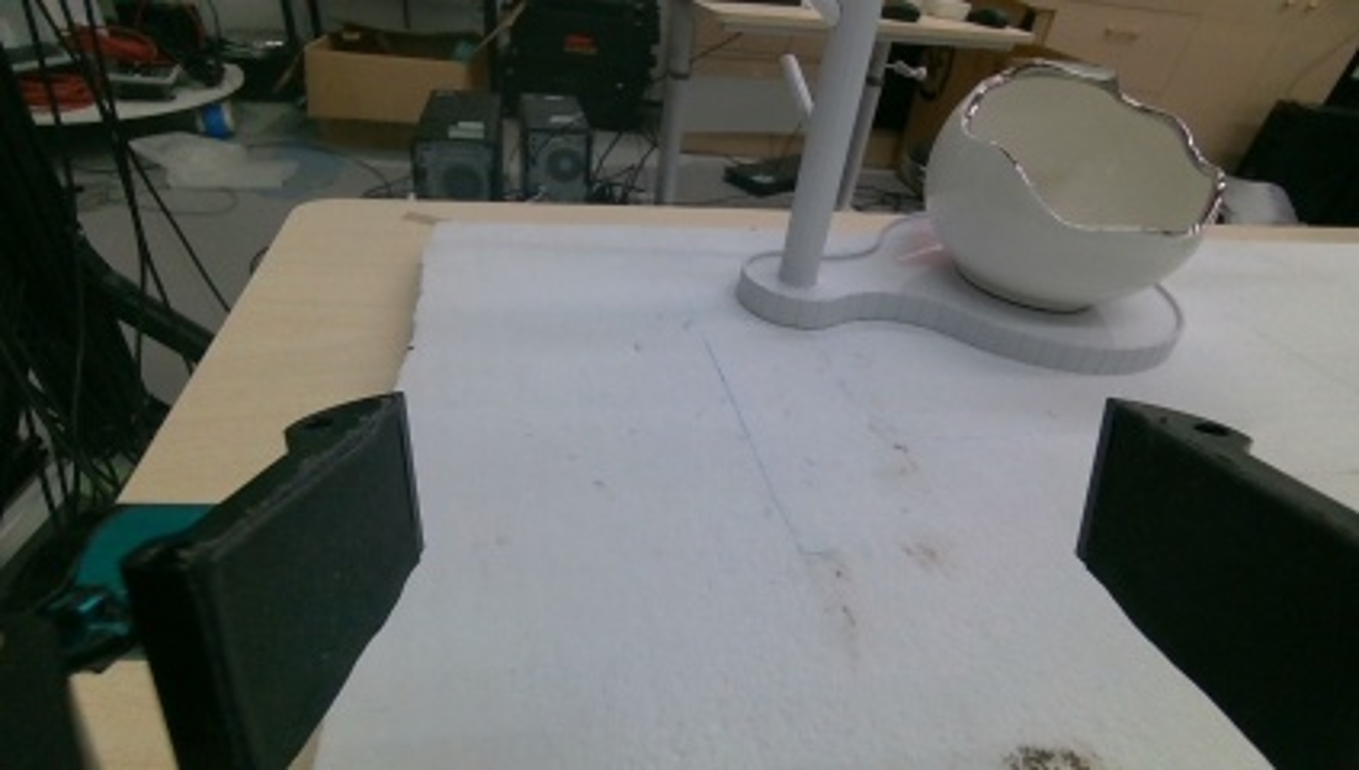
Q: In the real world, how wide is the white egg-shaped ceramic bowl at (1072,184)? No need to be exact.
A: 5 in
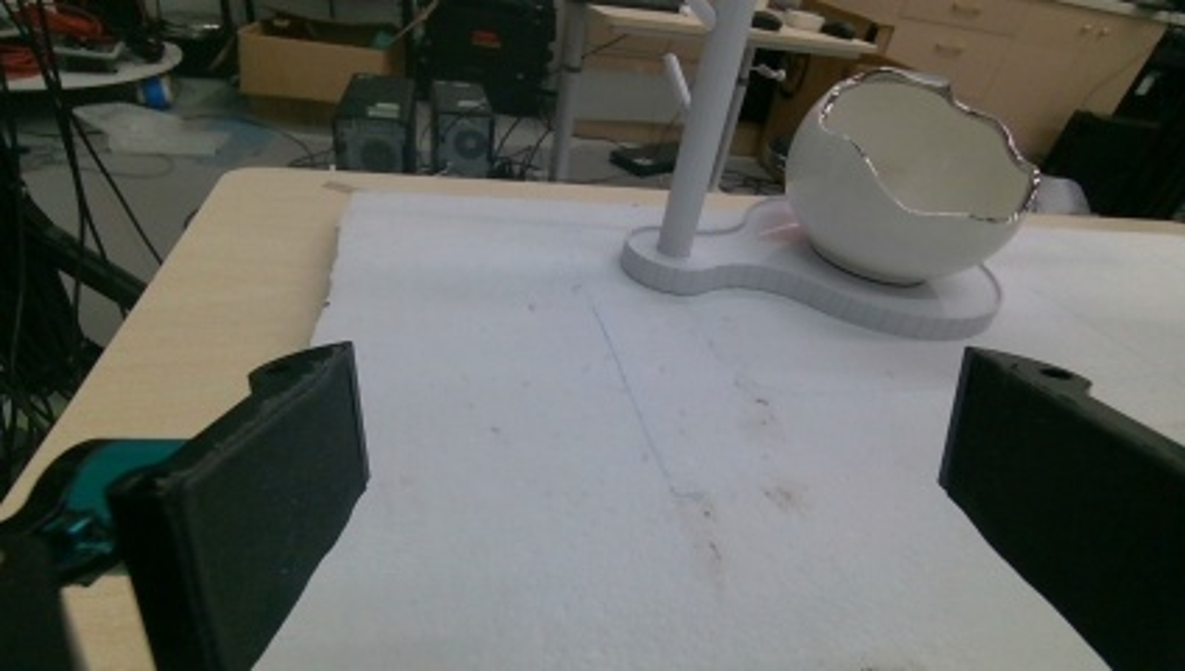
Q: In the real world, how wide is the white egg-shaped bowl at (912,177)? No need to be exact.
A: 5 in
